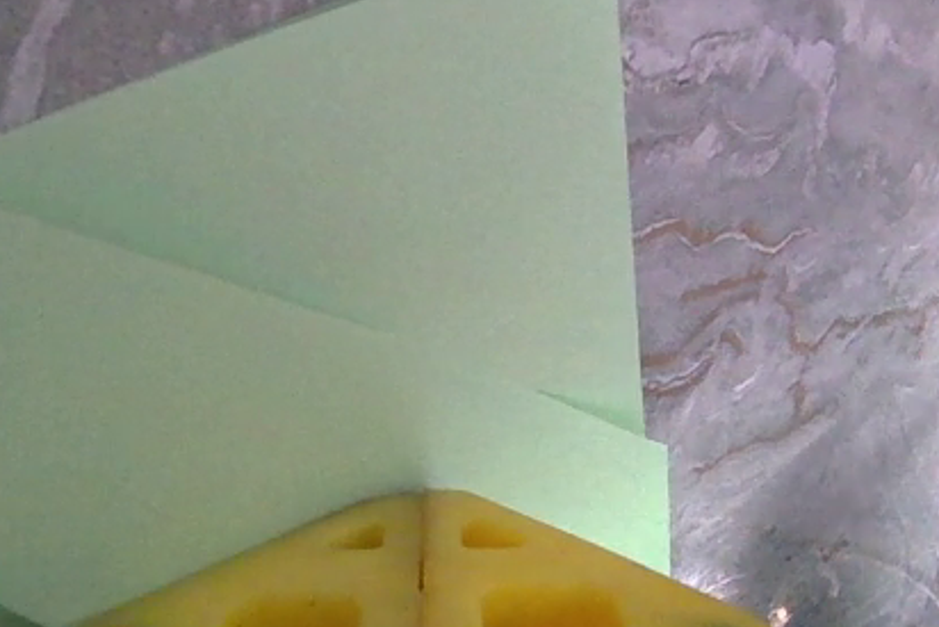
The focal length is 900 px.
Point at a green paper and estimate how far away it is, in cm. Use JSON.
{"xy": [67, 420], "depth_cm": 6.2}
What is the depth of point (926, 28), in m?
0.149
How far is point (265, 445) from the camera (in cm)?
7.4
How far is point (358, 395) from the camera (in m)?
0.080
